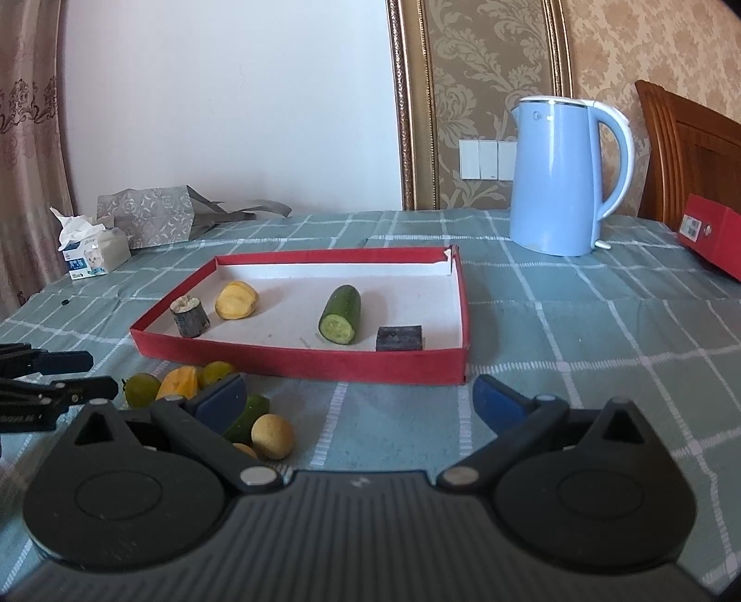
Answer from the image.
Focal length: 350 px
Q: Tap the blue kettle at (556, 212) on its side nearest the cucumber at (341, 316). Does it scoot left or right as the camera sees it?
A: right
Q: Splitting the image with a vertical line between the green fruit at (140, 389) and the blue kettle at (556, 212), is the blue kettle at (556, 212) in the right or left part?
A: right
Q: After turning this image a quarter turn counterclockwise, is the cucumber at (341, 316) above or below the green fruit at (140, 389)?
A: above
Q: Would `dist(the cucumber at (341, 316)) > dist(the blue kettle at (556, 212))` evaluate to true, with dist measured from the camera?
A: no
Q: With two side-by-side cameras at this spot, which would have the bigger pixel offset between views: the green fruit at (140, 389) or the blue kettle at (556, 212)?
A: the green fruit
